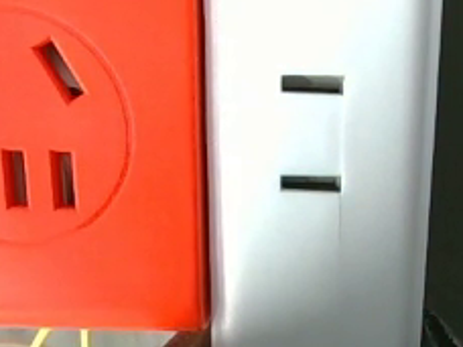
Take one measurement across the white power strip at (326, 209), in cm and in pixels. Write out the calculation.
Physical size ≈ 2.9 cm
Opposite edges: (212, 209), (427, 209)
Size in pixels = 427 − 212 = 215 px
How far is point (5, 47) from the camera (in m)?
0.101
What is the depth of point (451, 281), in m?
0.171
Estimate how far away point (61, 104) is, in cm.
10.3
